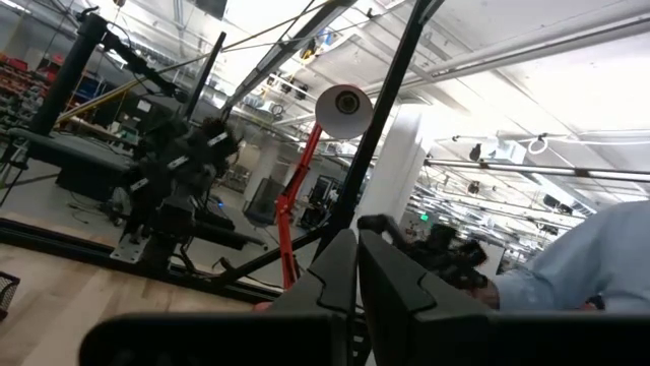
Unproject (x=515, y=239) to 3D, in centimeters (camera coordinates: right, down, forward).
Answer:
(316.2, 88.9, 551.5)

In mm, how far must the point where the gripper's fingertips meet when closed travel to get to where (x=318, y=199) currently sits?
4910

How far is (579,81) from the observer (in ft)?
10.053

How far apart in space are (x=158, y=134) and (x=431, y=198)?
5712 mm

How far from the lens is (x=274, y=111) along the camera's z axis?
18.407 ft

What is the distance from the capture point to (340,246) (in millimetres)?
90

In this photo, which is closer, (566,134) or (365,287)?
(365,287)

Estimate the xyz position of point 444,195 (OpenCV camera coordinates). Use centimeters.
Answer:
(204.2, 15.9, 576.9)

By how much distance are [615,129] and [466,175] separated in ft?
7.584

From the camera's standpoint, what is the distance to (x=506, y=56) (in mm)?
3065

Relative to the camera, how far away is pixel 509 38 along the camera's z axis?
9.937ft

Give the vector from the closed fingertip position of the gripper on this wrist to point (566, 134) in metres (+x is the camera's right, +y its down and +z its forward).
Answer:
(2.864, -0.645, 3.820)

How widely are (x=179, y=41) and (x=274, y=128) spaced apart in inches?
75.86

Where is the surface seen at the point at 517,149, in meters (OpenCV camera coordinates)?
(2.666, -0.516, 4.601)

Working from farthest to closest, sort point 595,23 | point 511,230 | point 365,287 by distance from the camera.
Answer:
1. point 511,230
2. point 595,23
3. point 365,287

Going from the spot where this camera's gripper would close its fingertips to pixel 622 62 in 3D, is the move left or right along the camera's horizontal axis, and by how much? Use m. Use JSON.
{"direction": "right", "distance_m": 2.377}

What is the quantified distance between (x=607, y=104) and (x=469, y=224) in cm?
294.0

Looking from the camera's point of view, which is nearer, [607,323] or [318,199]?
[607,323]

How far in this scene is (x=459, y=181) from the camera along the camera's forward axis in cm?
568.3

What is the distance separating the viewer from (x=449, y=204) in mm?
5773

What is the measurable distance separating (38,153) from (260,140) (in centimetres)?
421.3

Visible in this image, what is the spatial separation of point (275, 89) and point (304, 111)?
0.613m

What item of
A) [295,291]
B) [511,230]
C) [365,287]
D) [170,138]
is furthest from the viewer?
[511,230]

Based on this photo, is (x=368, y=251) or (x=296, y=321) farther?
(x=368, y=251)

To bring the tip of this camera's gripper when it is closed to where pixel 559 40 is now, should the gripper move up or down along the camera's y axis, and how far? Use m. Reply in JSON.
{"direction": "up", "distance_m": 1.216}

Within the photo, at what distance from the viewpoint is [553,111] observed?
367.5cm

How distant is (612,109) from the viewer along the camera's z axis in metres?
3.191
